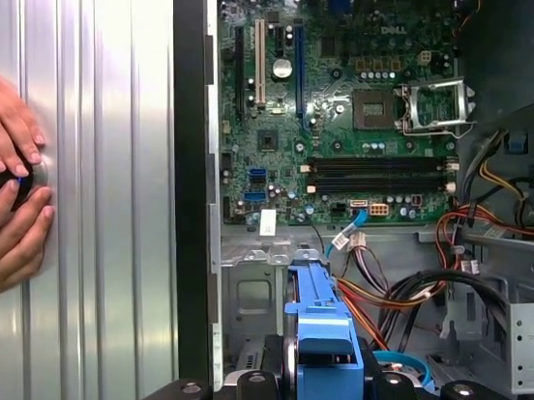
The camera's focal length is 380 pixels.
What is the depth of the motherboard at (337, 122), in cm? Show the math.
Real size ~ 22.5 cm
Edge pixels: (337, 9), (337, 223)
Size in the image = 223 - 9 = 214 px
Distance = focal length * real size / size in the image = 380 * 22.5 / 214 = 40.0 cm
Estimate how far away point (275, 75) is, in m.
0.391
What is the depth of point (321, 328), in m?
0.126
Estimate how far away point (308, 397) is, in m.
0.116
